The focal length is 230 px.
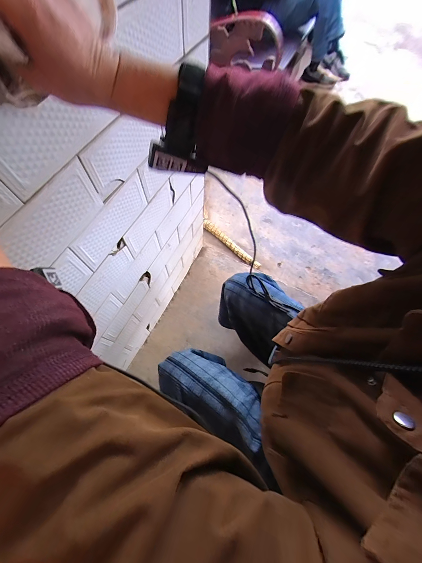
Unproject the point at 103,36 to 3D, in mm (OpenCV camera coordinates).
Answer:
(-107, -244, 233)

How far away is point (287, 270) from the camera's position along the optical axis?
120.3 cm

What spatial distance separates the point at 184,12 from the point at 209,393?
0.684 metres

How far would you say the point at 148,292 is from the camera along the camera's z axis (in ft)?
2.569

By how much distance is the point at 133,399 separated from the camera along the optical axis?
6.97 inches

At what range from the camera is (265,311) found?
57.4 cm

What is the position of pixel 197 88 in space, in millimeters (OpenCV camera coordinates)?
(-12, -174, 211)

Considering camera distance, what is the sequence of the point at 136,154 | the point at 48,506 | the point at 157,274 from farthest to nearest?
the point at 157,274
the point at 136,154
the point at 48,506

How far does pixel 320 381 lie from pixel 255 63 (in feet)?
5.812

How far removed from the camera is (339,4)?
1.593 metres

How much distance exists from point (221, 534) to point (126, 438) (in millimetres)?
67

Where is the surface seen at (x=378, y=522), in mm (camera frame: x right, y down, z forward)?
(82, 117, 113)

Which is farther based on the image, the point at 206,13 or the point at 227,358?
the point at 227,358

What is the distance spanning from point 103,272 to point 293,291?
887mm

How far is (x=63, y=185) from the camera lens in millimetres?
324

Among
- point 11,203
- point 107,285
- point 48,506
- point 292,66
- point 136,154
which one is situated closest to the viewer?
point 48,506

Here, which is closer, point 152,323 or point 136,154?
point 136,154

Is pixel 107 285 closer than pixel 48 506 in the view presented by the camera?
No

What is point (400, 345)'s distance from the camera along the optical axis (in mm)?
194

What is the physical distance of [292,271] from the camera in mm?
1203

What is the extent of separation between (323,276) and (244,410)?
938 millimetres

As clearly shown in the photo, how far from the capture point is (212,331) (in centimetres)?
101.3

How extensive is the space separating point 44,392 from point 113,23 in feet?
1.082
